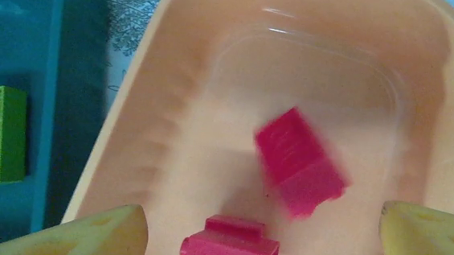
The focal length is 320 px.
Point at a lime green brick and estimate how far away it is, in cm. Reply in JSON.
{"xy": [13, 99], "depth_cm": 21.2}
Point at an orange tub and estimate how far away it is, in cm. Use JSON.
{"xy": [261, 33], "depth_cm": 21.5}
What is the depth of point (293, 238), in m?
0.187
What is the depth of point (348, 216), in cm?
18.6
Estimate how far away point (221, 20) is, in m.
0.198
